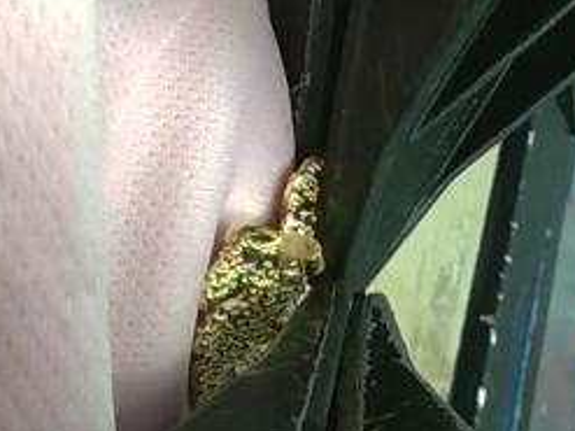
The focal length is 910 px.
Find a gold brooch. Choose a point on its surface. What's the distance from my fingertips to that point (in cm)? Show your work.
Where the fingertips would meet: pixel (346, 304), depth: about 14.8 cm
Gold brooch: pixel (252, 290), depth: about 12.9 cm
Forward = object depth - fingertip depth = 12.9 - 14.8 = -1.9 cm
Right of the fingertips: about -1.2 cm
Down from the fingertips: about -0.5 cm
Straight-line distance = sqrt(forward^2 + right^2 + down^2) = sqrt((-1.9)^2 + (-1.2)^2 + (-0.5)^2) = 2.3 cm
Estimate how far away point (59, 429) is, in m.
0.076
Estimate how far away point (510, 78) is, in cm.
15.6
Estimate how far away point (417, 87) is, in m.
0.118
